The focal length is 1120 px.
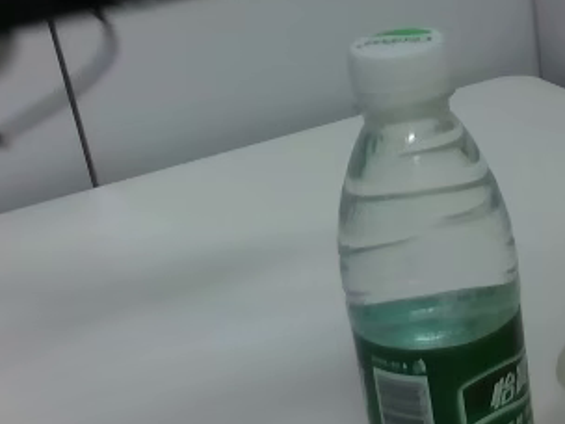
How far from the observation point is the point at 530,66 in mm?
916

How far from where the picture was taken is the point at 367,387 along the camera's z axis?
1.285ft

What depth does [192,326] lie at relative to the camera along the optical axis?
1.935ft

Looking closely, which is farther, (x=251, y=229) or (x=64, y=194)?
(x=64, y=194)

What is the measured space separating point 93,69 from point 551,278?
0.39m

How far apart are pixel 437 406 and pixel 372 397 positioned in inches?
1.04

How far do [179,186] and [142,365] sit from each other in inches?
9.32

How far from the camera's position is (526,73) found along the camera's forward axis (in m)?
0.92

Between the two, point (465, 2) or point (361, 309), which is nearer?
point (361, 309)

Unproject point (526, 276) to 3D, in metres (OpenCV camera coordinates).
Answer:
(0.126, 0.033, 0.575)

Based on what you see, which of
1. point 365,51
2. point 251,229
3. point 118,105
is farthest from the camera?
point 118,105

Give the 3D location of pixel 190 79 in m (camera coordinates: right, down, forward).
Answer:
(-0.068, -0.099, 0.836)

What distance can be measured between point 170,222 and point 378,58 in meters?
0.40

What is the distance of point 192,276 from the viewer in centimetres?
64.4

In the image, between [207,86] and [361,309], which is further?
[207,86]

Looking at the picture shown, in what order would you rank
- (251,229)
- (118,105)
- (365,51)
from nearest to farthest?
(365,51) < (251,229) < (118,105)

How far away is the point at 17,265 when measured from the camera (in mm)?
704

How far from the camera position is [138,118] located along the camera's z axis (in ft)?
2.74

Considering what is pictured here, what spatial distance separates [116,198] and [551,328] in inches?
14.03

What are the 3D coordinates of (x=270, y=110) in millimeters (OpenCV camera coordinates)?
(-9, -78, 864)

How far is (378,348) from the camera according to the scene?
375 millimetres

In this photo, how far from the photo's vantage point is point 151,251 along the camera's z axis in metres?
0.69

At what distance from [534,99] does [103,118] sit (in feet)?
1.04
